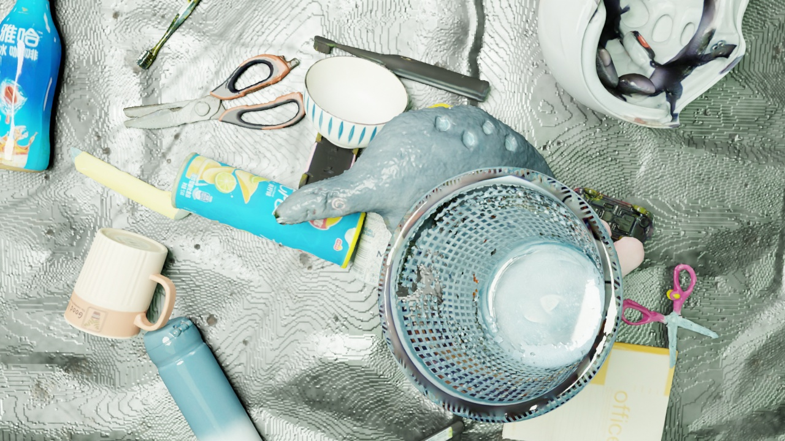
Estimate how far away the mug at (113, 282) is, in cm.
64.8
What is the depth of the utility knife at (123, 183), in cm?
67.1
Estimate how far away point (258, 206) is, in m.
0.618
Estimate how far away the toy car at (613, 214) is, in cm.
68.6
